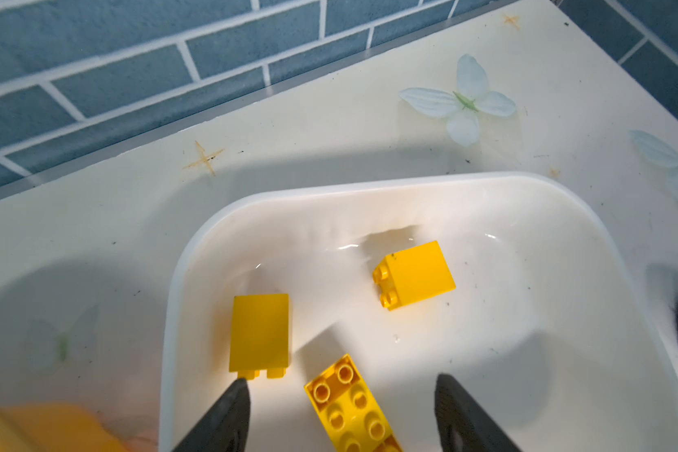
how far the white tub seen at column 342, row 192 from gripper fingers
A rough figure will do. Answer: around 4 in
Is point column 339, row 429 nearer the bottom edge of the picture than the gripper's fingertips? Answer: yes
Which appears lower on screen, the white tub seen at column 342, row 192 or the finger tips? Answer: the finger tips
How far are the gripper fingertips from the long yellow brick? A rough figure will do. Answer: around 3 in
